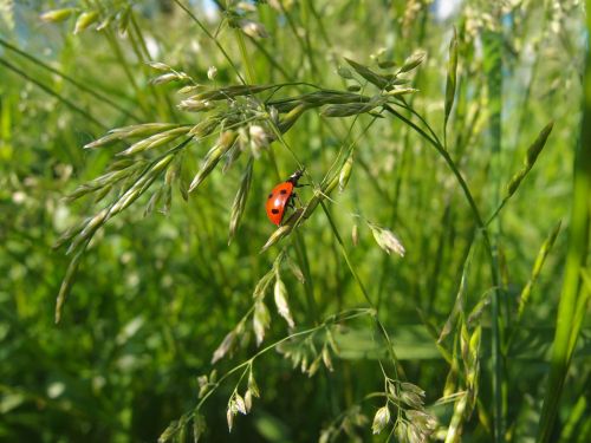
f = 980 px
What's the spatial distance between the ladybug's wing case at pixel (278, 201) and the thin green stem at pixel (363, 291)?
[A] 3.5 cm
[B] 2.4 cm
B
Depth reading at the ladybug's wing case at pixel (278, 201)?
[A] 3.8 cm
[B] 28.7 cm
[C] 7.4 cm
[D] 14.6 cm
D
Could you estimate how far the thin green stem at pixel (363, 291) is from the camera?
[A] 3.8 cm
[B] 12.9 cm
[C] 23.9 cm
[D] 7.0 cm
B
